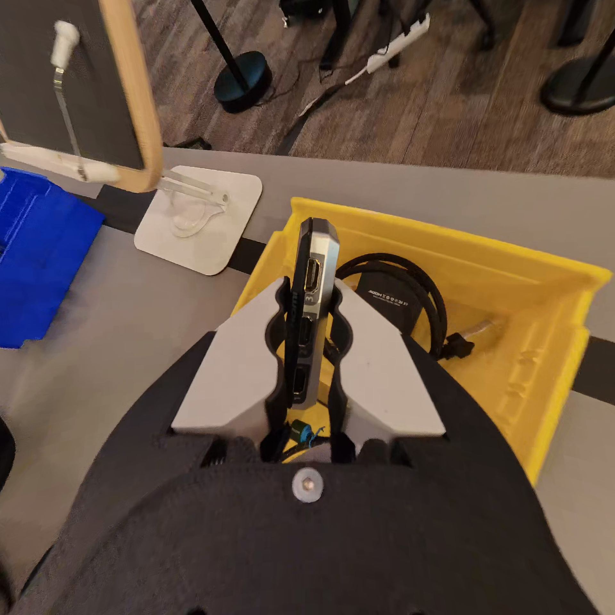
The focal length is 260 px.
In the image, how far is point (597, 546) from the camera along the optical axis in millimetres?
182

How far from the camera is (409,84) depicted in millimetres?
1218

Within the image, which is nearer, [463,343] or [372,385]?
[372,385]

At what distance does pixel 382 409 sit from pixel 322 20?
7.505 feet

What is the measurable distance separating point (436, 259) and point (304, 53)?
78.20 inches

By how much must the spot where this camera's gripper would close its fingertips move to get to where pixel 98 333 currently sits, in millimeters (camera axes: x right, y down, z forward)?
(-355, 59, 284)

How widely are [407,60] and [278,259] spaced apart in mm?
1630

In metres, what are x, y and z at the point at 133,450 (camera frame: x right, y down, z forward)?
(-0.039, 0.032, 0.058)

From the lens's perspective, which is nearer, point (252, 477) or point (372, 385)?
point (252, 477)

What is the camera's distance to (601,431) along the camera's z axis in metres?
0.196

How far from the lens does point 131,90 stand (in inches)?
6.78

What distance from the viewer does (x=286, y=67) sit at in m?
1.554

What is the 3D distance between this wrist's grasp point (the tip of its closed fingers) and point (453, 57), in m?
1.648

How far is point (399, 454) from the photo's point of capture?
0.202 ft

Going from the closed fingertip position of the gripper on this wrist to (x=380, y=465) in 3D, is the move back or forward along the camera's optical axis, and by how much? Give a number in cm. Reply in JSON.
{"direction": "back", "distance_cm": 10.0}

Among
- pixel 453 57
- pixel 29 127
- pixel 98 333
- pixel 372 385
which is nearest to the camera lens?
pixel 372 385

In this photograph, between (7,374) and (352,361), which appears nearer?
(352,361)

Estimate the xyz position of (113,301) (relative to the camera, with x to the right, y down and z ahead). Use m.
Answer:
(-0.334, -0.010, 0.443)

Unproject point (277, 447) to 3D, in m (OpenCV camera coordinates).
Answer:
(-0.031, 0.143, 0.263)

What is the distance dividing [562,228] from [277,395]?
12.23 inches

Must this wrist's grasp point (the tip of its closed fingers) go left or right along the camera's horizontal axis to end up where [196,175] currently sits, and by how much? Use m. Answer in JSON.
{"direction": "left", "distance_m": 0.190}

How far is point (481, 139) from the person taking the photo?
1.032m

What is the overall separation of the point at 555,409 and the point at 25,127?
1.647ft

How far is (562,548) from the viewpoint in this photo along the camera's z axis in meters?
0.188

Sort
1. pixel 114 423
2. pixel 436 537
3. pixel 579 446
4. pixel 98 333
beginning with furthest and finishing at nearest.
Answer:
pixel 98 333
pixel 114 423
pixel 579 446
pixel 436 537

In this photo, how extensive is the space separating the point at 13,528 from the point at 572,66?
1.947 metres

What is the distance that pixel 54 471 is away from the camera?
15.44 inches
